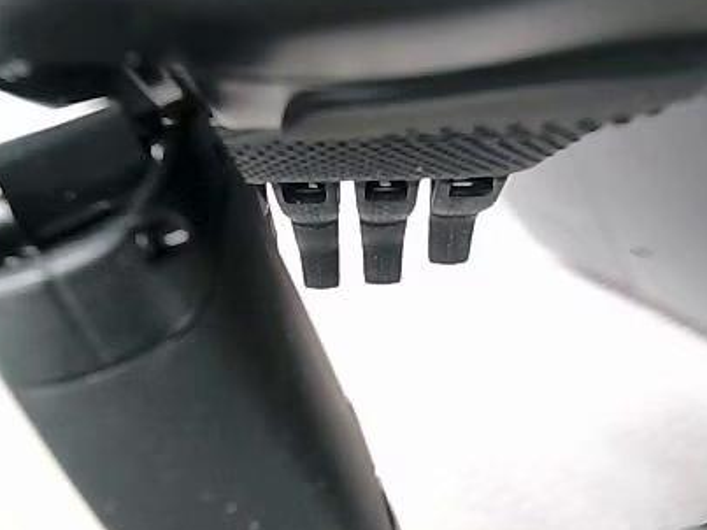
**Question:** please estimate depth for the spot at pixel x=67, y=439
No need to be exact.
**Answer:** ~2 inches

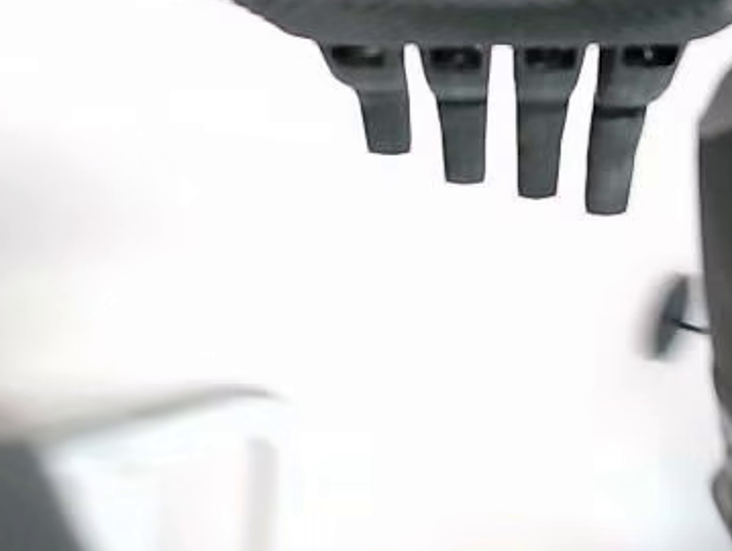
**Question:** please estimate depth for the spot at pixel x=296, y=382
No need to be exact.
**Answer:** ~36 inches

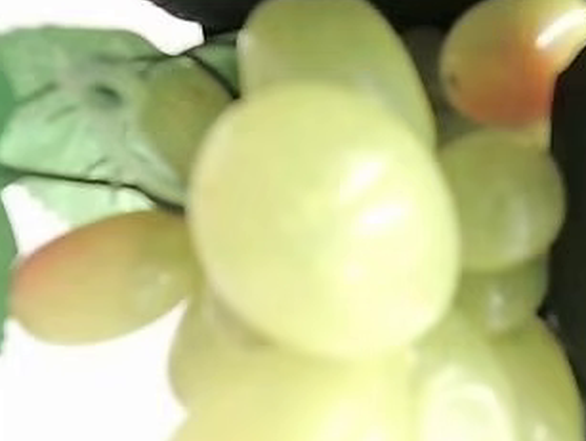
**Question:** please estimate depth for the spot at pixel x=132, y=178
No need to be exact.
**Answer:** ~3 inches

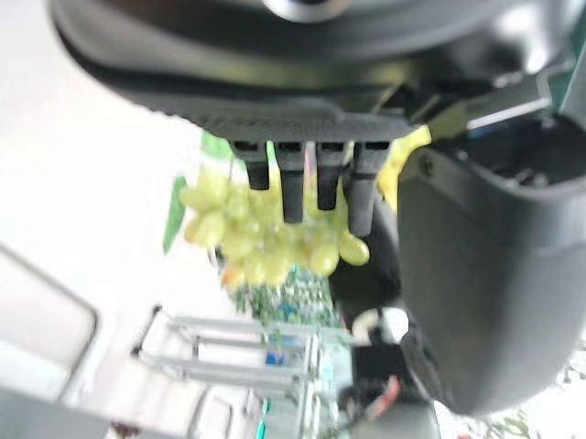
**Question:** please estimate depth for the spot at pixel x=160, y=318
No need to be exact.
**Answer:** ~46 inches

